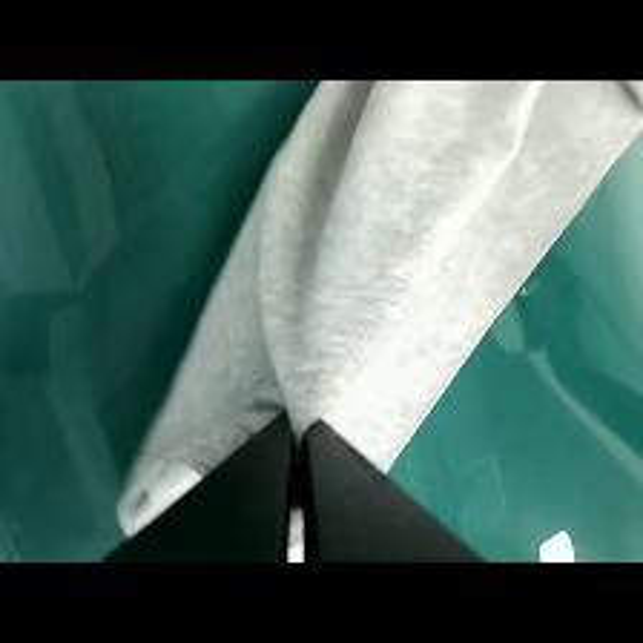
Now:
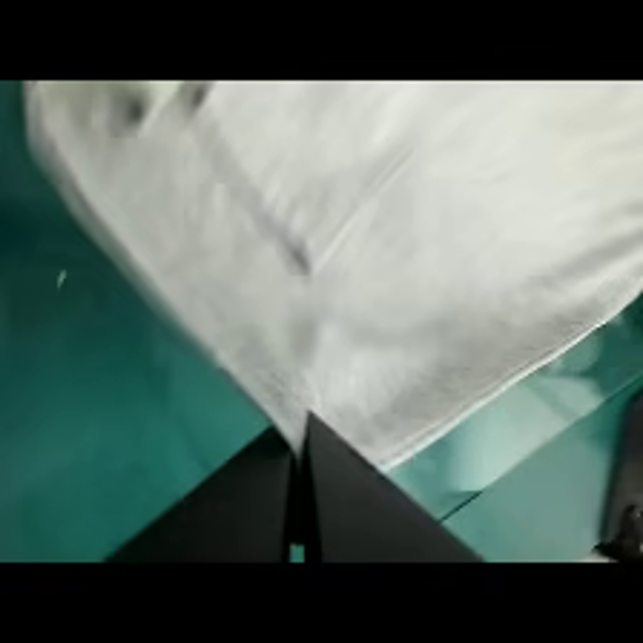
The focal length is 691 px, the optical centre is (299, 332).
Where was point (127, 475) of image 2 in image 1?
out of view
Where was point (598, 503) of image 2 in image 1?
out of view
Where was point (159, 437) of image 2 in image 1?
out of view
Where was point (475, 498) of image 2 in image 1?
out of view
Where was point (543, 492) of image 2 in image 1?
out of view
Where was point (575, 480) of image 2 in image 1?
out of view
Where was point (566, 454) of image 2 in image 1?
out of view
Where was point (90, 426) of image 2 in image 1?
out of view
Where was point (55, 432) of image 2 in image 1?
out of view
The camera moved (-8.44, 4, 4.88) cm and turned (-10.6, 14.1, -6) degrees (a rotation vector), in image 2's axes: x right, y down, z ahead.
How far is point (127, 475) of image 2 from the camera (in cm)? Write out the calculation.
Same point in image 1: out of view, so can't triangulate
Estimated depth ≈ 29.5 cm
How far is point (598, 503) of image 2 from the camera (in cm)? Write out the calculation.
Same point in image 1: out of view, so can't triangulate
Estimated depth ≈ 60.6 cm
